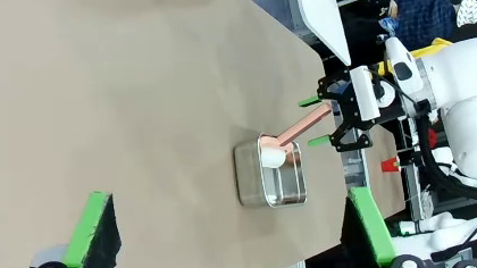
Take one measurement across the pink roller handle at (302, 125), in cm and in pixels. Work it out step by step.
Real size ~ 11.2 cm
Opposite edges: (279, 143), (330, 105)
Size in the image = sqrt((330 - 279)**2 + (143 - 105)**2) = 64 px
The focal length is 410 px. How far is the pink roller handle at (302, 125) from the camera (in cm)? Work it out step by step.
Distance = focal length * real size / size in the image = 410 * 11.2 / 64 = 71.8 cm
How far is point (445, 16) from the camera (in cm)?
255.6
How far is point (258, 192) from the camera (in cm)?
64.3
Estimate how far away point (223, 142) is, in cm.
66.8
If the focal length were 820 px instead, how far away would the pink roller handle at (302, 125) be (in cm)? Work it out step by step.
Distance = focal length * real size / size in the image = 820 * 11.2 / 64 = 143.5 cm
